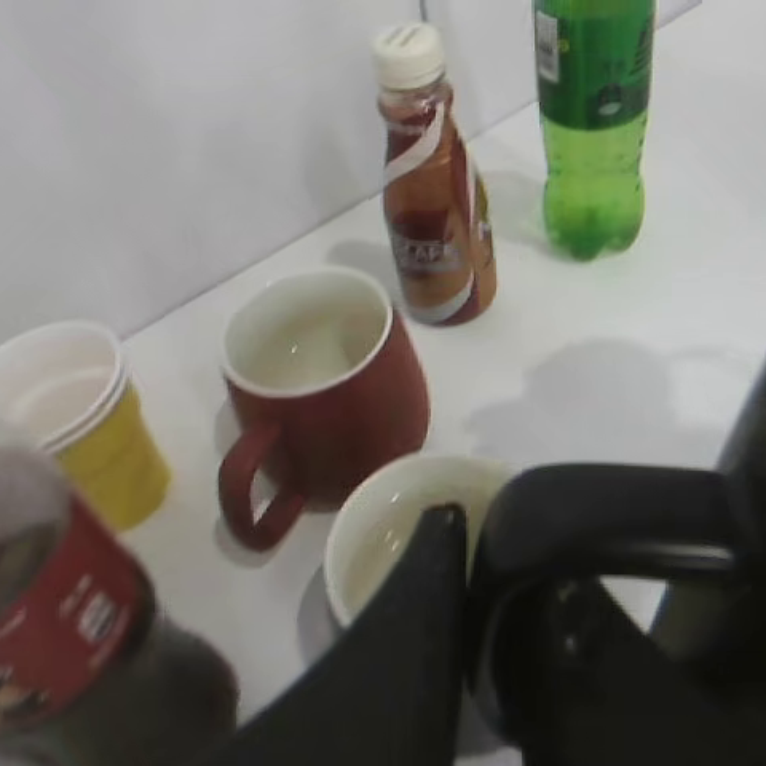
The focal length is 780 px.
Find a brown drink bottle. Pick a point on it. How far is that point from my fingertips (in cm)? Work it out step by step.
Where the fingertips would meet: pixel (489, 587), depth ≈ 12.0 cm
Brown drink bottle: pixel (434, 192), depth ≈ 38.8 cm
Ahead = object depth − fingertip depth = 38.8 − 12.0 = 26.8 cm
Right of the fingertips ≈ -2.1 cm
Down from the fingertips ≈ -11.6 cm
Total distance = √(ahead² + right² + down²) = √(26.8² + (-2.1)² + (-11.6)²) = 29.3 cm
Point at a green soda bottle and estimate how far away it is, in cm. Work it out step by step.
Location: (597, 112)
Edges: (543, 130), (645, 130)
Apparent size = 645 − 543 = 102 px
Actual size ≈ 5.5 cm
Depth = focal length × actual size / apparent size = 780 × 5.5 / 102 = 42.1 cm
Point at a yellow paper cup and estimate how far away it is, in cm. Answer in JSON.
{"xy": [72, 422], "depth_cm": 33.1}
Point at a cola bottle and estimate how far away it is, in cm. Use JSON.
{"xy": [56, 640], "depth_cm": 20.1}
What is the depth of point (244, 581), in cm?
35.6
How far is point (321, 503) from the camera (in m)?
0.369
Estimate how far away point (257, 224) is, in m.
0.505
